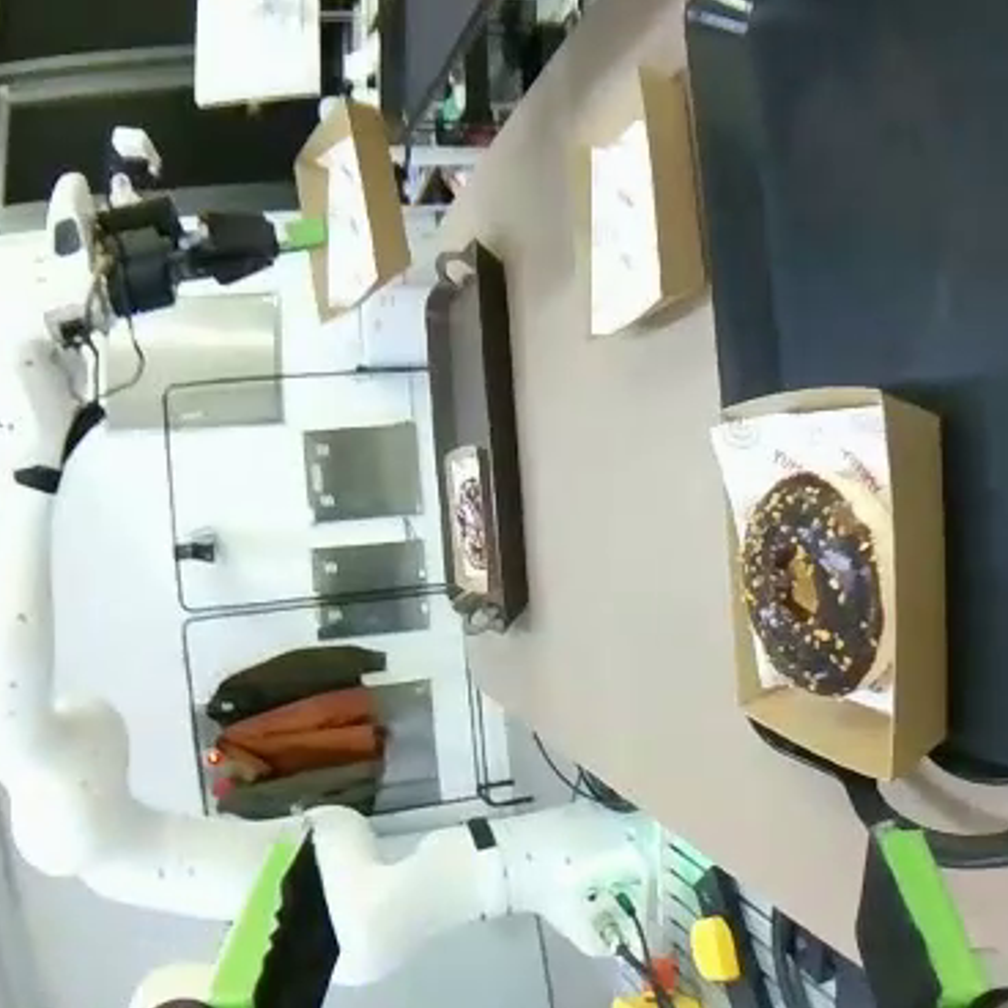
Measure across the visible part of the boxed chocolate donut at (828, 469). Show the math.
True size ≈ 15.2 cm
Edges: (823, 389), (842, 764)
Size in pixels = √((842 - 823)² + (764 - 389)²) = 375 px
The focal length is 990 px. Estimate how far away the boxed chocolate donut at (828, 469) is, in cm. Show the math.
Depth = focal length × true size / size in pixels = 990 × 15.2 / 375 = 40.1 cm
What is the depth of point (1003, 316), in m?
0.314
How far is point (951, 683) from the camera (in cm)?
36.4
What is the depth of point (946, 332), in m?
0.345
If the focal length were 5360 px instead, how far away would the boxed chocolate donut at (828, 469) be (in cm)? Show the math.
Depth = focal length × true size / size in pixels = 5360 × 15.2 / 375 = 217.3 cm
